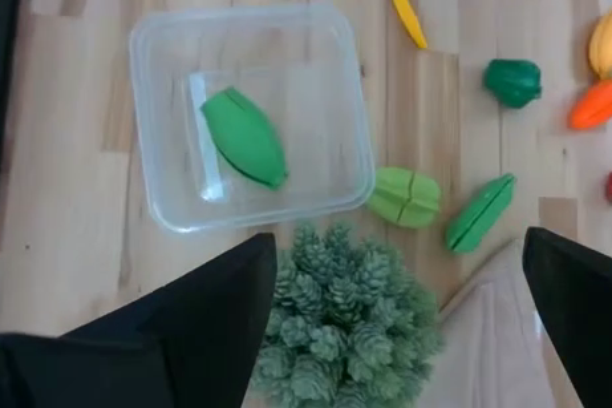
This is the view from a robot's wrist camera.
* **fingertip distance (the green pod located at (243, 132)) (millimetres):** 261
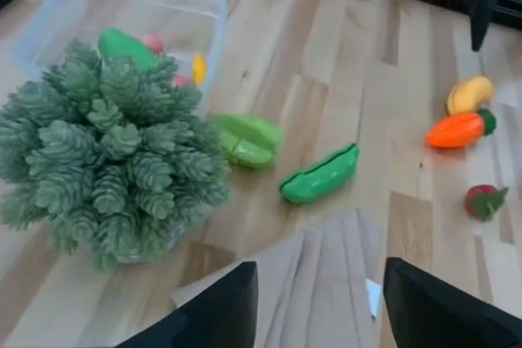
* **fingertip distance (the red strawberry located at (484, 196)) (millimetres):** 324
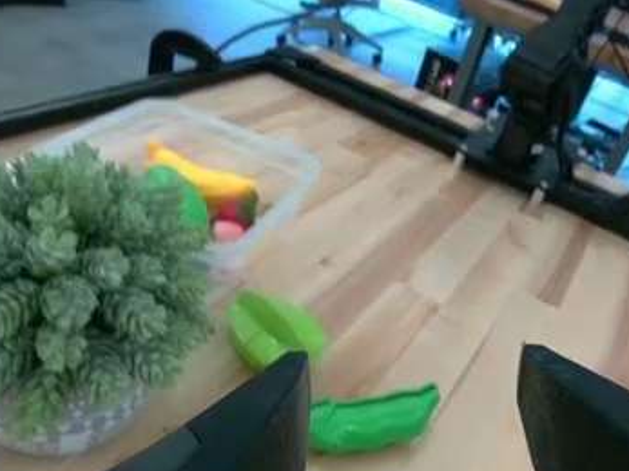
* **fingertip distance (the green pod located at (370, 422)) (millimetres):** 243
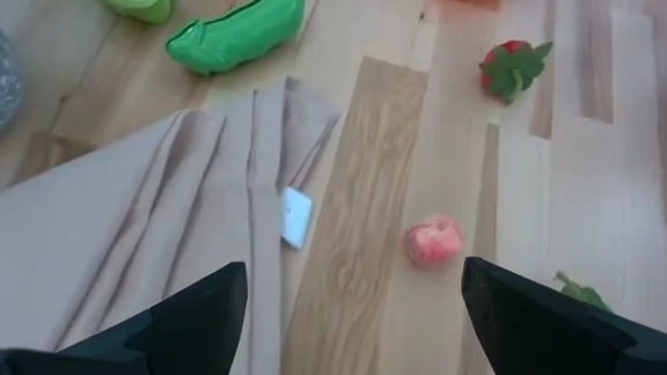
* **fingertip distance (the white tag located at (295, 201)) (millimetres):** 99
